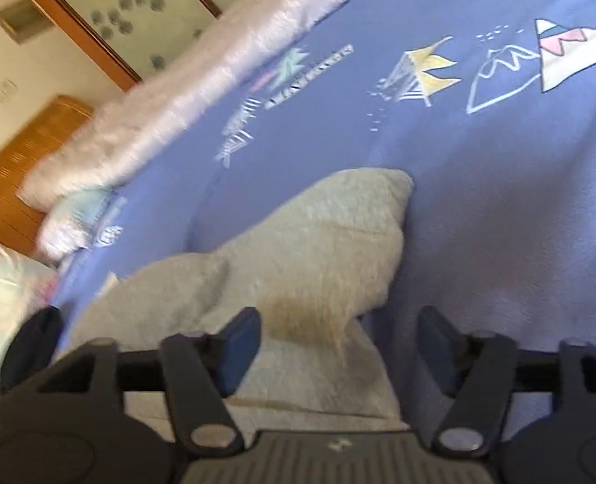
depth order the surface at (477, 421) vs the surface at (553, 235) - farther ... the surface at (553, 235)
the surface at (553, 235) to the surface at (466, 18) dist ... 320 mm
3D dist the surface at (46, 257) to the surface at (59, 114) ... 915 mm
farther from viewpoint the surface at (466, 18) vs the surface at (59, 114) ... the surface at (59, 114)
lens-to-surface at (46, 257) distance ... 1118 mm
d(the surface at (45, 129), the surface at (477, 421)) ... 1979 mm
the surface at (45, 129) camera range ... 1578 mm
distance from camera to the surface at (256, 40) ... 832 mm
